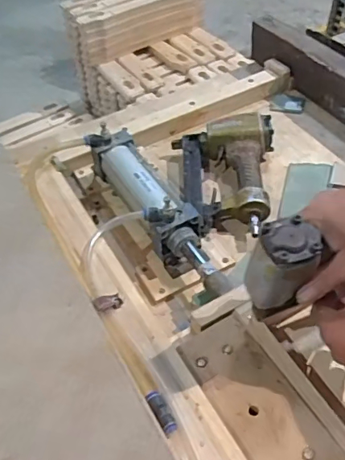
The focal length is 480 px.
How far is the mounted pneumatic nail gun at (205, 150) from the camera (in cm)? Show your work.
Endpoints: (254, 113), (255, 237)
Actual size ≈ 18.9 cm
Apparent size = sqrt((255 - 254)^2 + (237 - 113)^2) = 124 px
Depth = focal length * actual size / apparent size = 480 * 18.9 / 124 = 73.2 cm
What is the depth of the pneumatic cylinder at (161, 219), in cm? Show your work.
Endpoints: (101, 127), (224, 293)
Actual size ≈ 28.3 cm
Apparent size = sqrt((224 - 101)^2 + (293 - 127)^2) = 207 px
Depth = focal length * actual size / apparent size = 480 * 28.3 / 207 = 65.6 cm
